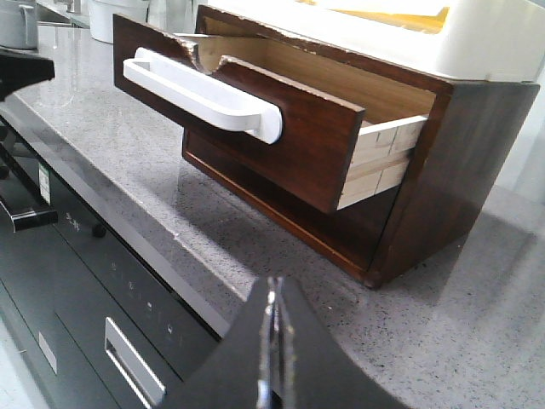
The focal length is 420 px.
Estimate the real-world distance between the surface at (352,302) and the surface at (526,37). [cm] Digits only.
30.8
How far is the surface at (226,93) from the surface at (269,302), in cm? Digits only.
27.9
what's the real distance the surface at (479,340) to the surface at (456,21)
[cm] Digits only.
27.8
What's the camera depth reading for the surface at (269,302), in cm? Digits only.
9.7
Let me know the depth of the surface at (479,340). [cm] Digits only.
38.6
